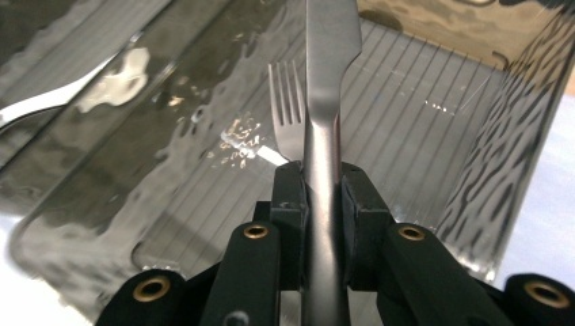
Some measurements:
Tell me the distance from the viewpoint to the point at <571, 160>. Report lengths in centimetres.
~17.6 centimetres
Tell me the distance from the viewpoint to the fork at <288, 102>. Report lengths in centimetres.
~21.0 centimetres
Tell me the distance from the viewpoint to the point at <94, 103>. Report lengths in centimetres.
~13.9 centimetres
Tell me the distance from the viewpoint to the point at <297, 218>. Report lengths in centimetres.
~7.8 centimetres
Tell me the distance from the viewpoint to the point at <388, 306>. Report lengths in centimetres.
~6.9 centimetres
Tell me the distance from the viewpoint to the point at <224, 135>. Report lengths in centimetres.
~20.4 centimetres
